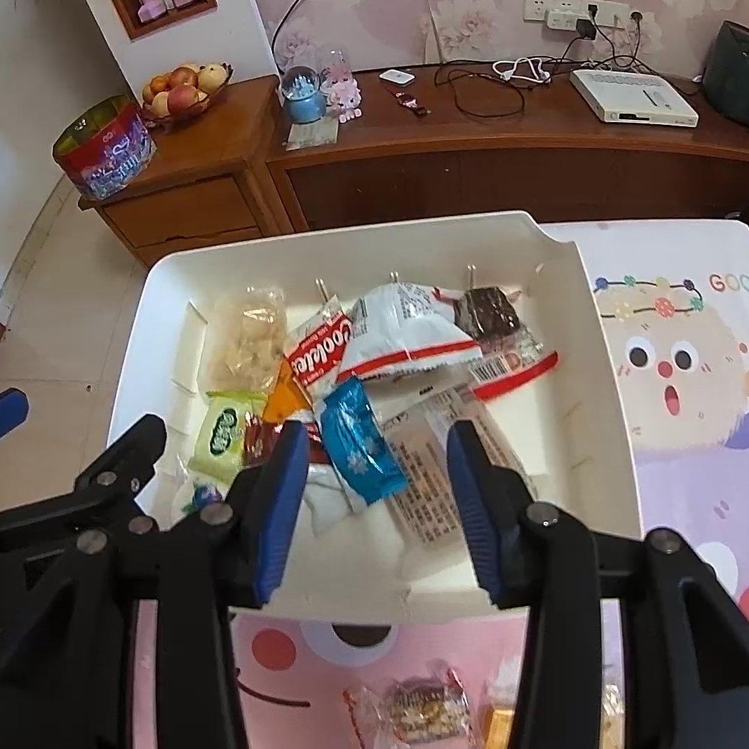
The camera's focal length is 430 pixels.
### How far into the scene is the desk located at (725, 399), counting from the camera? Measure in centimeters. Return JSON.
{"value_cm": 25.8}

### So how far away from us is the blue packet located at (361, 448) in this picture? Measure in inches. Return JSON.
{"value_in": 9.3}

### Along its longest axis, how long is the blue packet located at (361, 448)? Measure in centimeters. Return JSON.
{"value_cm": 7.2}

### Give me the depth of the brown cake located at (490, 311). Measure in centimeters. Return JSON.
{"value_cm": 30.1}

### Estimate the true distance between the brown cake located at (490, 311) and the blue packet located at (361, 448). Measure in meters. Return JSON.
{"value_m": 0.136}

